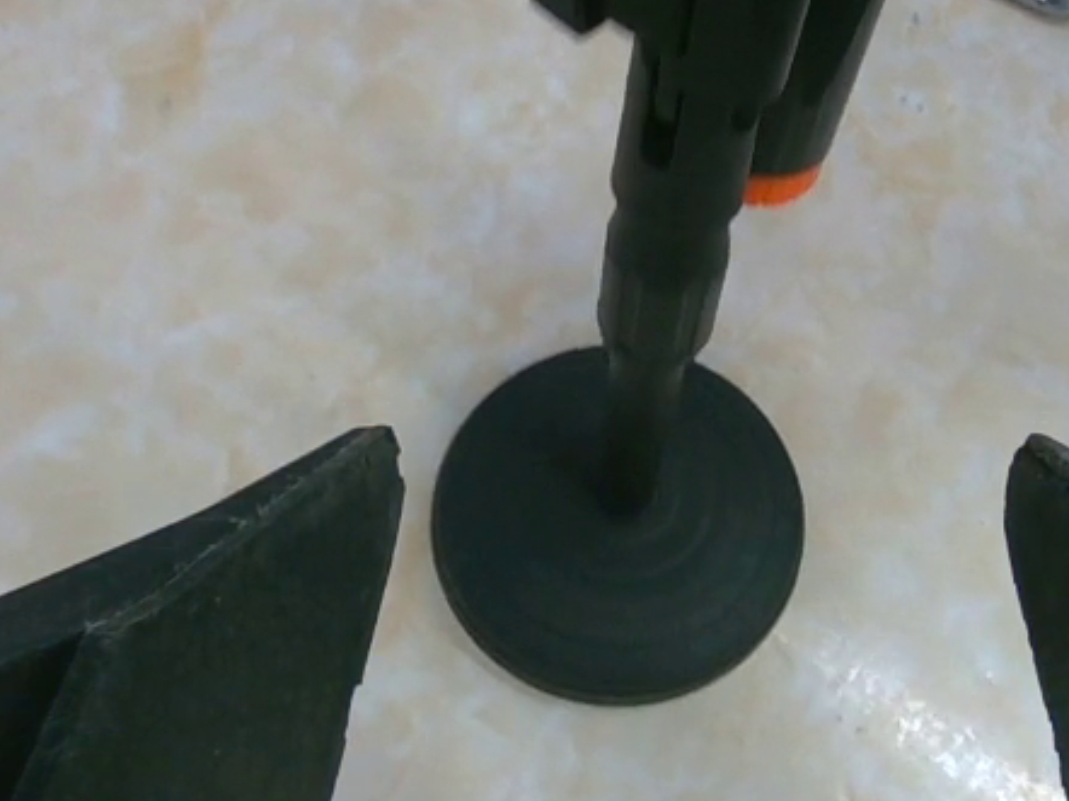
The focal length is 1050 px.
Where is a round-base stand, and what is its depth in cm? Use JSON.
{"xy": [613, 606], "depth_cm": 28.9}
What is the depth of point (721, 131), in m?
0.163
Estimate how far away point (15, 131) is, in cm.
36.4
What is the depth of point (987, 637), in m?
0.312
